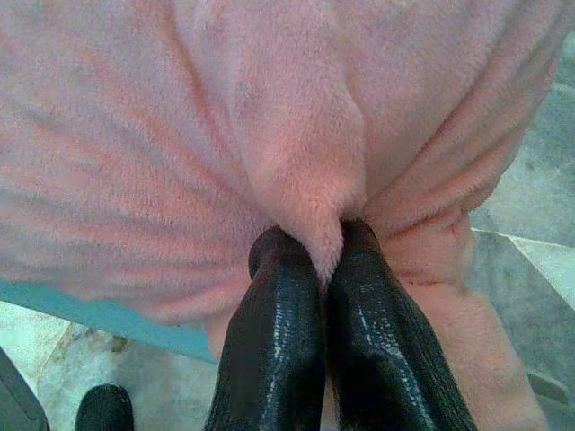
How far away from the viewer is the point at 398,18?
0.245 ft

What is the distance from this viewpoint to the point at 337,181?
7.1cm

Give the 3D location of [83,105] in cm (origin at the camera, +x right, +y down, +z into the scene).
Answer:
(-5.6, -2.9, 9.7)

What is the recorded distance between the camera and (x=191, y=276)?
0.112 metres

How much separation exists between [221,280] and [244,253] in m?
0.013

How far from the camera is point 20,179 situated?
10.7 cm

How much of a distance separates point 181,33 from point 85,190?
0.052m

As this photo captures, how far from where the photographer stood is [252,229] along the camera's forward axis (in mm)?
103

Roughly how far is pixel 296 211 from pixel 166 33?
5.2 cm

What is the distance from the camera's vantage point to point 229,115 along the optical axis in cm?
8.1

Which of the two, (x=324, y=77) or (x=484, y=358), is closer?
(x=324, y=77)

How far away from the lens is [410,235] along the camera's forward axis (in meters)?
0.114

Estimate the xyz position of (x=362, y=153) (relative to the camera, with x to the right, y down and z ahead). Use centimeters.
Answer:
(1.5, -1.2, 7.5)

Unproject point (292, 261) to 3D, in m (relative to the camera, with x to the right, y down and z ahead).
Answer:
(0.000, 0.009, 0.067)

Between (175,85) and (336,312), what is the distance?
0.210 ft

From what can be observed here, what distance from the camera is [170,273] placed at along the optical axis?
111 mm

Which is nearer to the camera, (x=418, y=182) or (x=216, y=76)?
(x=216, y=76)

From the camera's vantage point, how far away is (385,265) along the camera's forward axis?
67 mm

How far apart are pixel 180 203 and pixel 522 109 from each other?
0.320ft

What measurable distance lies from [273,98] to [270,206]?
0.070ft

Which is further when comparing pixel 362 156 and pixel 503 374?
pixel 503 374
